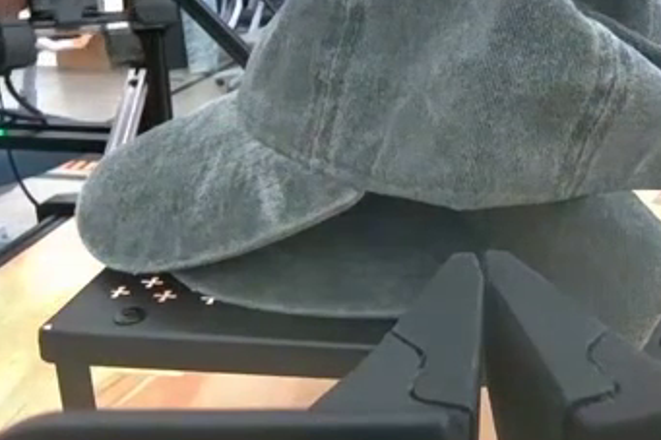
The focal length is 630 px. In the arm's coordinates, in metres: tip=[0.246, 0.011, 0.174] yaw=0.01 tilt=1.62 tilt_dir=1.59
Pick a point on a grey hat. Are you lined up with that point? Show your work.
Grey hat: pixel (431, 49)
Where the gripper would land if lowered vertically: below the image
Offset right in the image ≈ -0.011 m
Offset up in the image ≈ 0.066 m
Image right, in the arm's axes = (cos(yaw), sin(yaw)) = (cos(0.01), sin(0.01)) = (1.000, 0.010)
Image up, in the arm's axes = (-sin(yaw), cos(yaw)) = (-0.010, 1.000)
Move = offset right · image right + offset up · image up = -0.011 · (1.000, 0.010) + 0.066 · (-0.010, 1.000) = (-0.012, 0.066) m
Target = tip + move = (0.246, 0.011) + (-0.012, 0.066) = (0.234, 0.077) m
Distance to move = √((-0.012)² + 0.066²) = 0.067 m
Lined up (within 0.02 m)? 0.067 ≥ 0.02, so no
